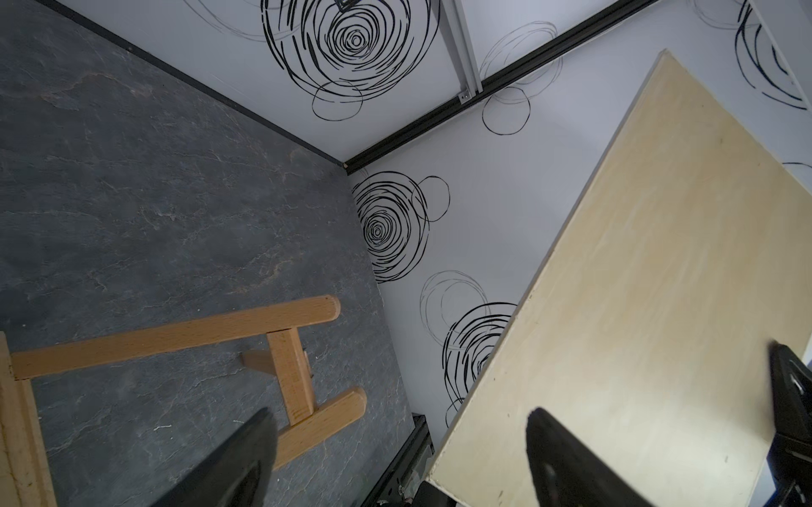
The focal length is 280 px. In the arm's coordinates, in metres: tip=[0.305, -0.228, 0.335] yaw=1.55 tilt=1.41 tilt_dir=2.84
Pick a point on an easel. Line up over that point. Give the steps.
Easel: pixel (331, 419)
Going straight down, the gripper lands at: (20, 493)
Error right in the image ≈ 0.073 m
Error up in the image ≈ 0.033 m
Image right, in the arm's axes = (cos(yaw), sin(yaw)) = (cos(1.55), sin(1.55)) = (0.021, 1.000)
Image up, in the arm's axes = (-sin(yaw), cos(yaw)) = (-1.000, 0.021)
Move = error right * image right + error up * image up = 0.073 * (0.021, 1.000) + 0.033 * (-1.000, 0.021) = (-0.031, 0.074) m
New position = tip + move = (0.305, -0.228) + (-0.031, 0.074) = (0.274, -0.154) m
Length of the move = sqrt((-0.031)^2 + 0.074^2) = 0.080 m
Lined up to begin with (within 0.02 m)? 0.080 >= 0.02, so no
